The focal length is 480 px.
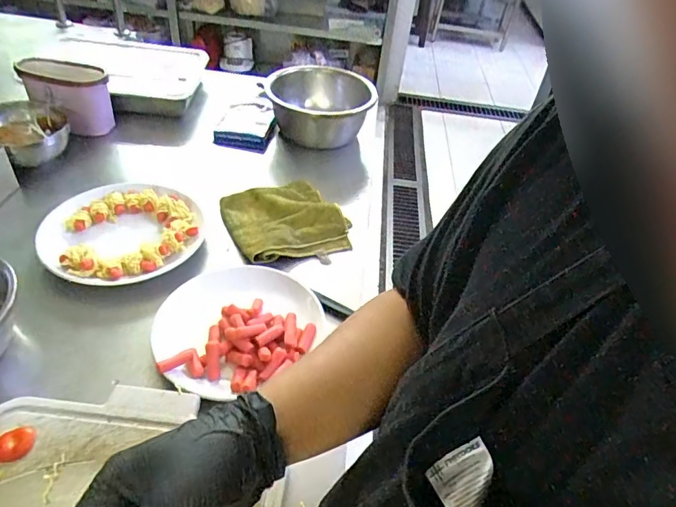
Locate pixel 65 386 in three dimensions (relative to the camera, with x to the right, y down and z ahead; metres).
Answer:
(-0.356, 0.173, 0.619)

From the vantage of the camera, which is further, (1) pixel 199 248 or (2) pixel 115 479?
(1) pixel 199 248

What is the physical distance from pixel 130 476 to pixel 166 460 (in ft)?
0.068

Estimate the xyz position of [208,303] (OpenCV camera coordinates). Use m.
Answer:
(-0.193, 0.075, 0.710)

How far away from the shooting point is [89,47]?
1361 mm

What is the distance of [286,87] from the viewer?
43.52 inches

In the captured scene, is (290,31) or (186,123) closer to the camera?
(186,123)

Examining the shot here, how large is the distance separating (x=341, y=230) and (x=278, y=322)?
0.248 m

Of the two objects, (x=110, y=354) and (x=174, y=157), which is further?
(x=174, y=157)

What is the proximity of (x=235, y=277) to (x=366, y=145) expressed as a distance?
22.57 inches

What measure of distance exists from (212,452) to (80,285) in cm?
55.7

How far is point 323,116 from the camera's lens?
3.432 ft

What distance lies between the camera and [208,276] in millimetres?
711

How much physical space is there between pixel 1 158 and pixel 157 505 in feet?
2.737

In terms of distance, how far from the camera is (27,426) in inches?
21.04

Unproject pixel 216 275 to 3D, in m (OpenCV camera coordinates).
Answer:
(-0.182, 0.033, 0.714)

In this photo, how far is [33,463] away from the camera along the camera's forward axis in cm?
50.3

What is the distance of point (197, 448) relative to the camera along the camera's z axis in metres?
0.277

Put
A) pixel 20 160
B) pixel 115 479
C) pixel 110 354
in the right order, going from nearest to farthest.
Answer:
pixel 115 479 < pixel 110 354 < pixel 20 160

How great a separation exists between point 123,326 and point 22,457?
21.7 cm

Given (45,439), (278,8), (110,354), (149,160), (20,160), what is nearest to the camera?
(45,439)

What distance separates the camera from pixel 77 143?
975mm

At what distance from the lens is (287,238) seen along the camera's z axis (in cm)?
82.3
